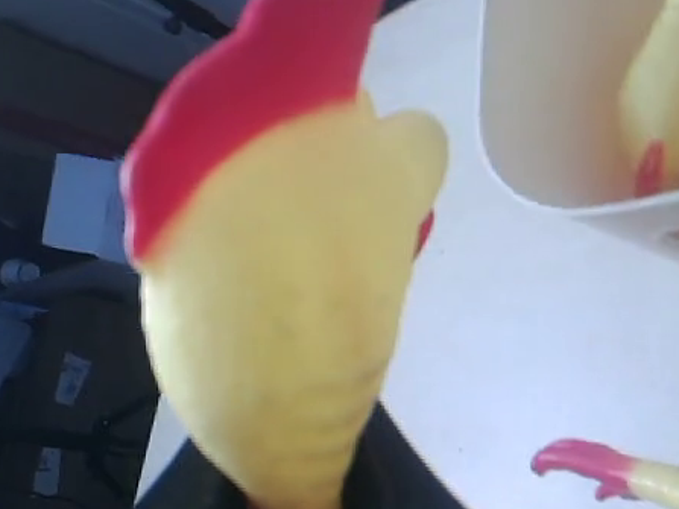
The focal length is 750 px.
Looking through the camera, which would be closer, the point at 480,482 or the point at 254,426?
the point at 254,426

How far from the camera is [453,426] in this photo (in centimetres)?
44.2

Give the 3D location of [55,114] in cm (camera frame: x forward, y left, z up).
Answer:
(158.8, 61.4, 30.2)

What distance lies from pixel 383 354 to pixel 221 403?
2.0 centimetres

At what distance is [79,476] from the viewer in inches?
66.11

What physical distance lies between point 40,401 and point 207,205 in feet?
5.789

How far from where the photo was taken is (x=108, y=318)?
181.0 cm

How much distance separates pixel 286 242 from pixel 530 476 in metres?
0.345

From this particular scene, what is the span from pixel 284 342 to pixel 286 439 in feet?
0.039

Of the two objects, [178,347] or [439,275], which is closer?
[178,347]

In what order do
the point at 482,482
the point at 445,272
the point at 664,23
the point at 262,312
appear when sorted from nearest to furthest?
1. the point at 262,312
2. the point at 664,23
3. the point at 482,482
4. the point at 445,272

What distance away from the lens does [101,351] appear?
5.830 feet

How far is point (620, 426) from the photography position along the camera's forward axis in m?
0.362

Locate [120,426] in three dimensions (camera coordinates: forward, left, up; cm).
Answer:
(159.1, 47.1, -37.0)

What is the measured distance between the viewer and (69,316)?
5.811 ft

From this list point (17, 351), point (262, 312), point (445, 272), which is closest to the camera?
point (262, 312)

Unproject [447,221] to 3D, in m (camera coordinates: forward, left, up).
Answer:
(0.498, -0.071, 0.022)

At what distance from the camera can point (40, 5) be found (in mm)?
1544

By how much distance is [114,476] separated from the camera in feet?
5.196

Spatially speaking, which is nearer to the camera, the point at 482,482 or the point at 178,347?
the point at 178,347

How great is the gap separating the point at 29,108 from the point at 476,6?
50.29 inches

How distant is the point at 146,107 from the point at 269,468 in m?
1.730

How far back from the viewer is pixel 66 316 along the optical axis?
1768 mm
